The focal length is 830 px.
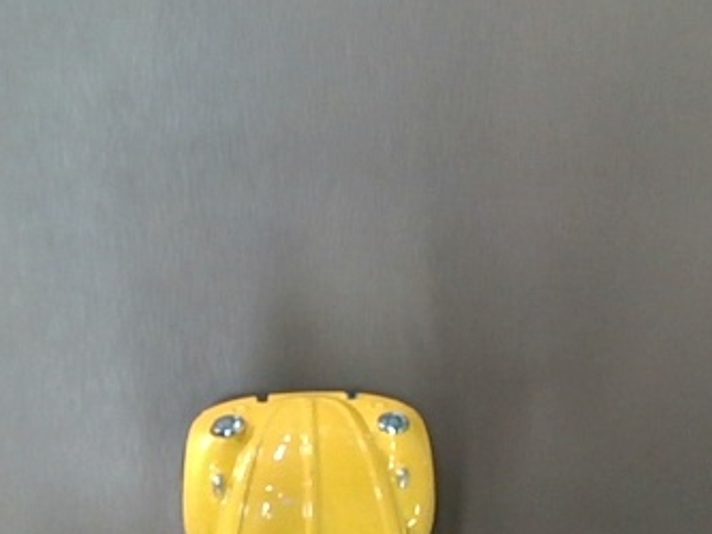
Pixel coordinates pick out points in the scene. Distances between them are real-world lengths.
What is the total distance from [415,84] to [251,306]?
0.170 feet

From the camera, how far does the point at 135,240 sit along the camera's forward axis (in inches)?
6.12

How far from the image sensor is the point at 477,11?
0.160m

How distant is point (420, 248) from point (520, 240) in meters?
0.019

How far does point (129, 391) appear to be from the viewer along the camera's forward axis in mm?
155

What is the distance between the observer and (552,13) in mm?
161

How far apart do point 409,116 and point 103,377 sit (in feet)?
0.247

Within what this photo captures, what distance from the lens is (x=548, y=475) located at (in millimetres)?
159

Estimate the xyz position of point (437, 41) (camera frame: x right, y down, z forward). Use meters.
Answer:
(0.015, -0.042, 0.160)

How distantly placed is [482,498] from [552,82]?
8.1 cm

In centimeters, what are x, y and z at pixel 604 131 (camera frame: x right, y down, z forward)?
(4.7, -2.6, 16.1)

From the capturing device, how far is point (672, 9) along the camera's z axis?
162mm

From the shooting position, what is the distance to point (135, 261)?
155 millimetres

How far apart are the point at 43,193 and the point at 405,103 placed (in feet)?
0.226

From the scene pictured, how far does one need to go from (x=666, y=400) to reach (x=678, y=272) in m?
0.025

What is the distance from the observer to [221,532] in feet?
0.449

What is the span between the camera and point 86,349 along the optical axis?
154 mm

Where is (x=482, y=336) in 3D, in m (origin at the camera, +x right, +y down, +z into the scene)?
(0.024, 0.014, 0.159)
